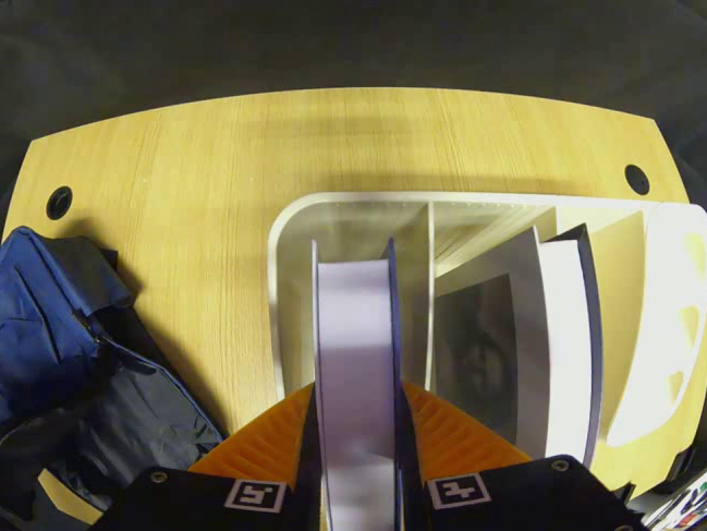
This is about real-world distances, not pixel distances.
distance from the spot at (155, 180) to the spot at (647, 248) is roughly 49 centimeters
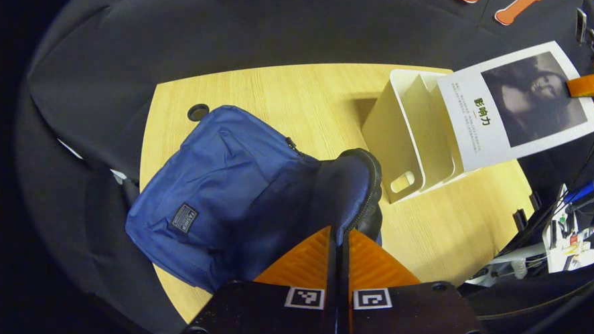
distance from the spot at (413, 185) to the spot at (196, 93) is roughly 58 centimeters
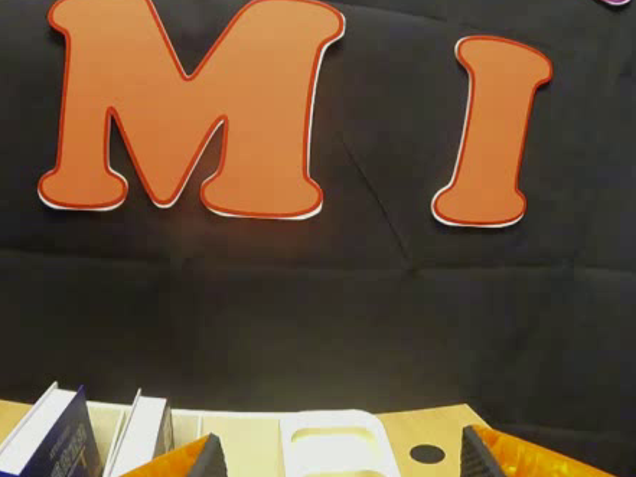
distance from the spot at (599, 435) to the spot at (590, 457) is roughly 7 centimeters
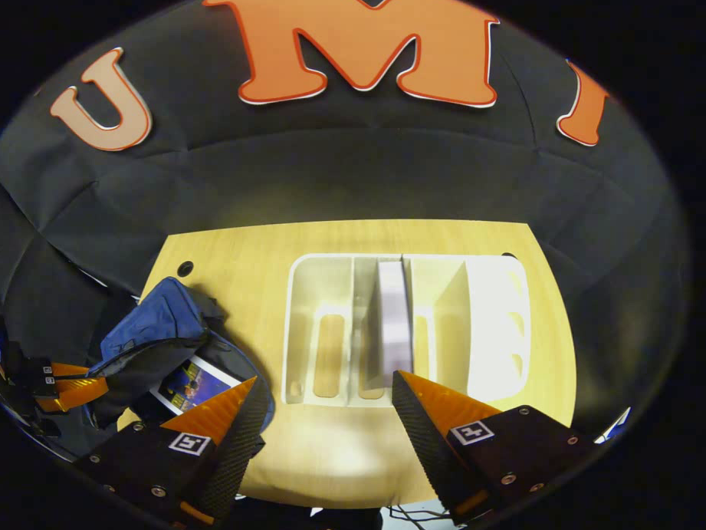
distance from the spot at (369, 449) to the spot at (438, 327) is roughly 29 centimeters
